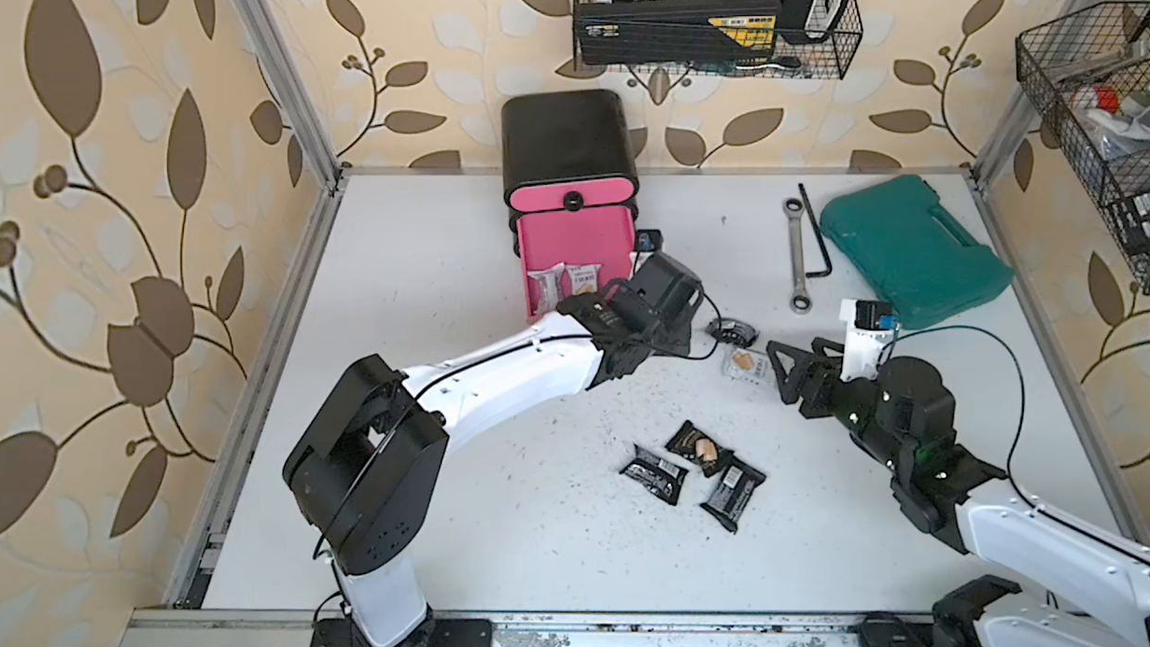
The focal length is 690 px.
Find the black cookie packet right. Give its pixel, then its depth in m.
(728, 498), 0.856 m
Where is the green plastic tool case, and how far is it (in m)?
(921, 262), 1.085 m
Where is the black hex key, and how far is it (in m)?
(801, 187), 1.200 m
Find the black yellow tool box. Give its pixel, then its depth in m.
(751, 14), 0.823 m
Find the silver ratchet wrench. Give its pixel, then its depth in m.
(800, 303), 1.047 m
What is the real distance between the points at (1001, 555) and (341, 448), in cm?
54.1
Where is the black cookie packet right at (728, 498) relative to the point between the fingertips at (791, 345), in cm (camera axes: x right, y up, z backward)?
-7.8, -18.9, 0.1
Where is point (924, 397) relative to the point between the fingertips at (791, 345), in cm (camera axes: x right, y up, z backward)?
7.0, -1.5, 21.4
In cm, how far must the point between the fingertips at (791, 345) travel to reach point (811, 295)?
22.8
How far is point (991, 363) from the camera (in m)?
0.717
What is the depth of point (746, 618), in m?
0.783
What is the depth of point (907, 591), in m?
0.802
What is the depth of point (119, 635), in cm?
77.2
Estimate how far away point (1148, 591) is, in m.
0.461
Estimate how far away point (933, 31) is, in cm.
104.9
